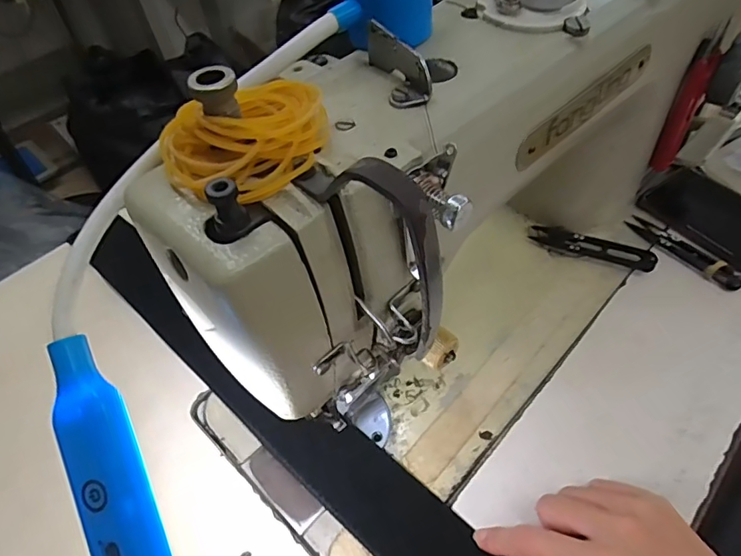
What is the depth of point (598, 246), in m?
0.423
